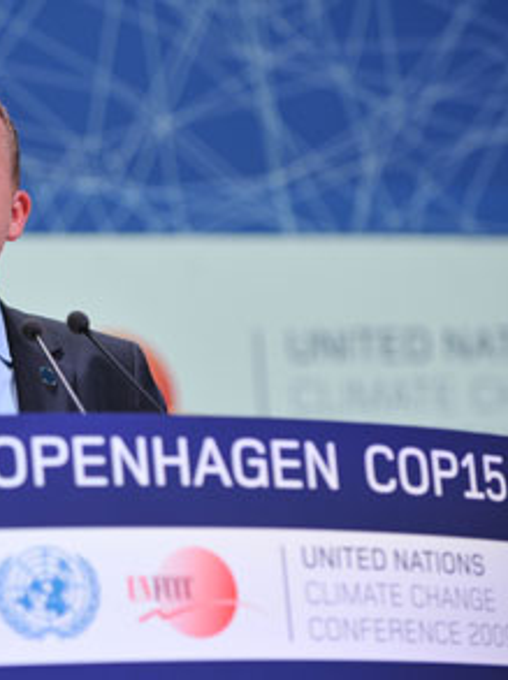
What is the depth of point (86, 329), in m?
4.957
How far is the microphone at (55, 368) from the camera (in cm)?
498.4
